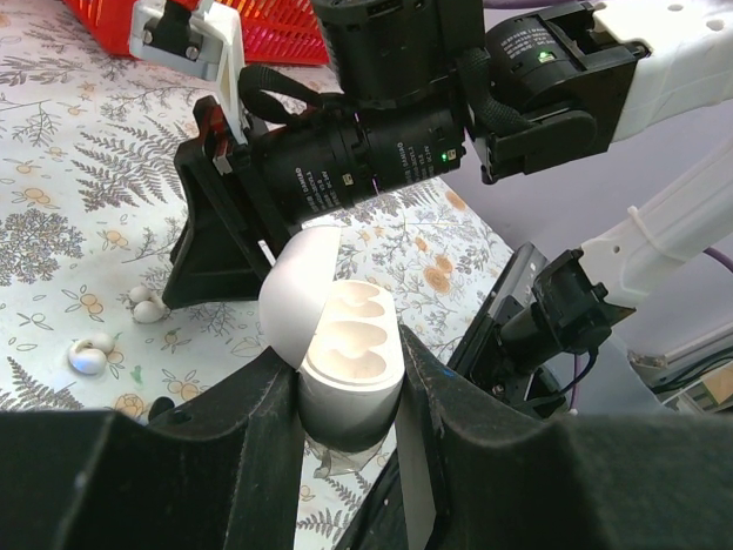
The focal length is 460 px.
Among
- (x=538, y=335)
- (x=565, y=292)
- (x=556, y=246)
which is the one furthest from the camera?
(x=556, y=246)

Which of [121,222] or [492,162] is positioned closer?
[492,162]

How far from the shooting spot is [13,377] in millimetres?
249

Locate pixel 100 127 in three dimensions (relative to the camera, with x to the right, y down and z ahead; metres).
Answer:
(-0.235, -0.130, 0.398)

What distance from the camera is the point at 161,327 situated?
0.319 meters

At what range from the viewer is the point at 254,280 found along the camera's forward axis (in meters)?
0.289

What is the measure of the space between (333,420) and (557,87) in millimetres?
200

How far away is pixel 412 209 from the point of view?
0.632m

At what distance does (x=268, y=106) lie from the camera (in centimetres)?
24.3

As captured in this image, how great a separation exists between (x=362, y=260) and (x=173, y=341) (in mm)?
232

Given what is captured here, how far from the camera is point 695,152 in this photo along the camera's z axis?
62.7cm

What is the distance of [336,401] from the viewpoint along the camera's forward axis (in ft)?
0.314

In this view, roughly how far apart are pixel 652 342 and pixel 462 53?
0.712m

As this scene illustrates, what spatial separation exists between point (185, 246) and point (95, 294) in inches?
3.57

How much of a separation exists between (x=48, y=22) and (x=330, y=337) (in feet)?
1.709

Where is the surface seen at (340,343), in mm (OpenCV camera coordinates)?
(-6, 16, 107)

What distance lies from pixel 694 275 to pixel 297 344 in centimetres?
76.6

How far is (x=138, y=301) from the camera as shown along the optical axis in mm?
313

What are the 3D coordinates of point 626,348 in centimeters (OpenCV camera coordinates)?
(43.1, 12.2, 76.7)

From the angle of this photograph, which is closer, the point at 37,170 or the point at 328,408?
the point at 328,408

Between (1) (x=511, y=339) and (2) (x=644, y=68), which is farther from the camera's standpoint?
(1) (x=511, y=339)

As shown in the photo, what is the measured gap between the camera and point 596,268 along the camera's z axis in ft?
1.464

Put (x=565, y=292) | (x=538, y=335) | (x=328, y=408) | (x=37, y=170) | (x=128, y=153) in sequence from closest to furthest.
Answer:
(x=328, y=408)
(x=37, y=170)
(x=128, y=153)
(x=565, y=292)
(x=538, y=335)
